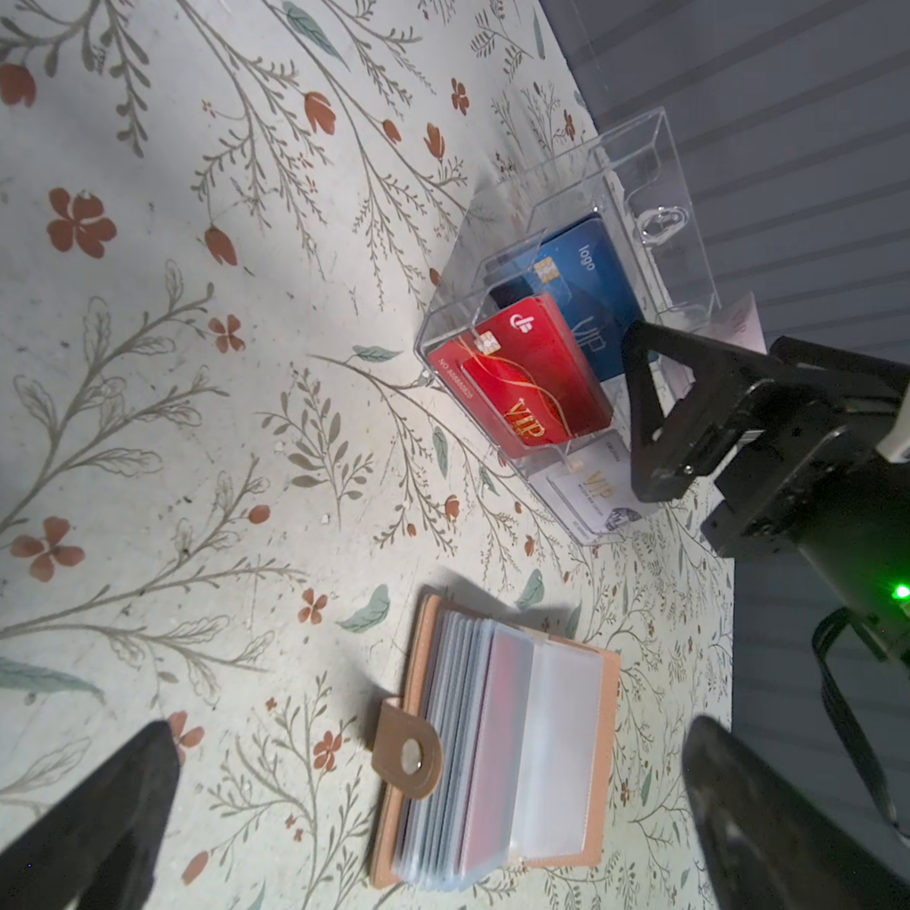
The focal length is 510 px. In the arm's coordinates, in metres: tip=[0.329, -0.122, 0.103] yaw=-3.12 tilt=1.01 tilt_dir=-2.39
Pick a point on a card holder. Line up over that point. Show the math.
Card holder: pixel (494, 757)
Where the gripper would land: (191, 669)
Error right in the picture ≈ 0.125 m
Error up in the picture ≈ -0.054 m
Picture right, in the arm's axes = (cos(yaw), sin(yaw)) = (cos(-3.12), sin(-3.12)) = (-1.000, -0.022)
Picture up, in the arm's axes = (-sin(yaw), cos(yaw)) = (0.022, -1.000)
Move = error right × picture right + error up × picture up = 0.125 × (-1.000, -0.022) + (-0.054) × (0.022, -1.000) = (-0.126, 0.051) m
New position = tip + move = (0.329, -0.122) + (-0.126, 0.051) = (0.203, -0.071) m
Length of the move = √((-0.126)² + 0.051²) = 0.136 m
Lined up to begin with (within 0.02 m)? 0.136 ≥ 0.02, so no
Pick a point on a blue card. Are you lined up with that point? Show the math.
Blue card: pixel (588, 275)
Where the gripper would land: (191, 669)
Error right in the picture ≈ 0.131 m
Error up in the picture ≈ 0.140 m
Picture right, in the arm's axes = (cos(yaw), sin(yaw)) = (cos(-3.12), sin(-3.12)) = (-1.000, -0.022)
Picture up, in the arm's axes = (-sin(yaw), cos(yaw)) = (0.022, -1.000)
Move = error right × picture right + error up × picture up = 0.131 × (-1.000, -0.022) + 0.140 × (0.022, -1.000) = (-0.128, -0.143) m
New position = tip + move = (0.329, -0.122) + (-0.128, -0.143) = (0.201, -0.265) m
Length of the move = √((-0.128)² + (-0.143)²) = 0.192 m
Lined up (within 0.02 m)? 0.192 ≥ 0.02, so no
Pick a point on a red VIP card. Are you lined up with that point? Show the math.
Red VIP card: pixel (534, 395)
Where the gripper would land: (191, 669)
Error right in the picture ≈ 0.134 m
Error up in the picture ≈ 0.096 m
Picture right, in the arm's axes = (cos(yaw), sin(yaw)) = (cos(-3.12), sin(-3.12)) = (-1.000, -0.022)
Picture up, in the arm's axes = (-sin(yaw), cos(yaw)) = (0.022, -1.000)
Move = error right × picture right + error up × picture up = 0.134 × (-1.000, -0.022) + 0.096 × (0.022, -1.000) = (-0.132, -0.099) m
New position = tip + move = (0.329, -0.122) + (-0.132, -0.099) = (0.197, -0.221) m
Length of the move = √((-0.132)² + (-0.099)²) = 0.165 m
Lined up (within 0.02 m)? 0.165 ≥ 0.02, so no
